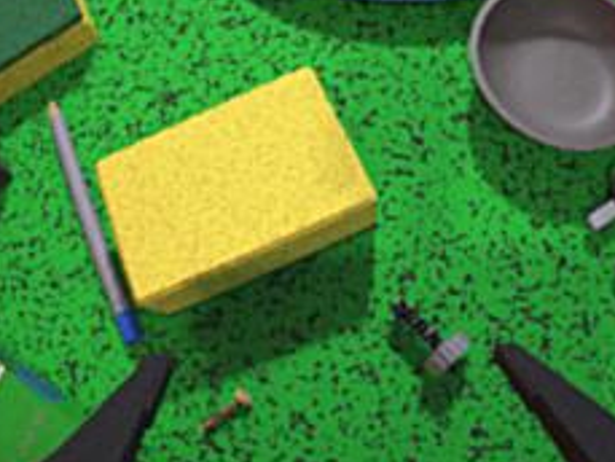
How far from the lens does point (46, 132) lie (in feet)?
0.886

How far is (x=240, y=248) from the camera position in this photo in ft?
0.668

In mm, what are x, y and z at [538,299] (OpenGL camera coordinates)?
(92, -29, -221)

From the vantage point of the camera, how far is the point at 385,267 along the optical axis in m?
0.233

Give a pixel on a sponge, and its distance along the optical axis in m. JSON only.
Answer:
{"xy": [234, 194], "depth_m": 0.209}

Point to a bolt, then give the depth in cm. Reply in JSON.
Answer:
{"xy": [439, 347], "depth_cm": 20.9}

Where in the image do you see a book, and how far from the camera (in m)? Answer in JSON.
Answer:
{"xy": [9, 423], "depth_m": 0.216}

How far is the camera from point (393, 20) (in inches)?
10.31

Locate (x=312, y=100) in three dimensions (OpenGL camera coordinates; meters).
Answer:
(0.002, 0.049, -0.215)

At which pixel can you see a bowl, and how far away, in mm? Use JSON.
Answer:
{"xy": [565, 63], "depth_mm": 241}

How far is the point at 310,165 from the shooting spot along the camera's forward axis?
0.683 ft

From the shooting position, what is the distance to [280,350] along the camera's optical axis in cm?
22.9

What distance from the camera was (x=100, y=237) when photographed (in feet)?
0.801

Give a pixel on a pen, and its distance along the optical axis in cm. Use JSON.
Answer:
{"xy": [92, 229], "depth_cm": 24.4}

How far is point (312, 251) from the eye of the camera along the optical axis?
229mm
